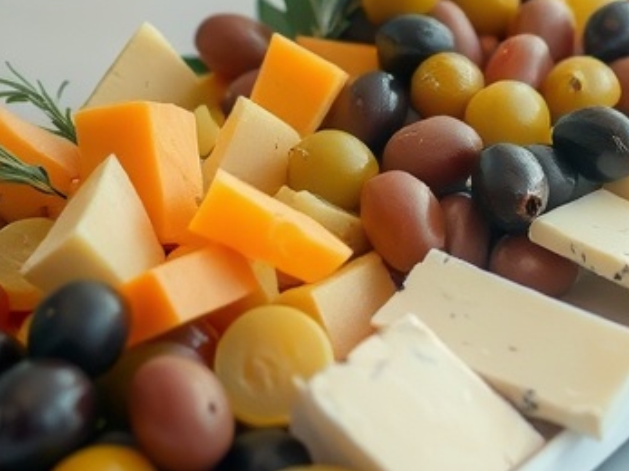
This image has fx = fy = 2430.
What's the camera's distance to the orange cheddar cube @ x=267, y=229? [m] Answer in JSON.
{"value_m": 0.53}
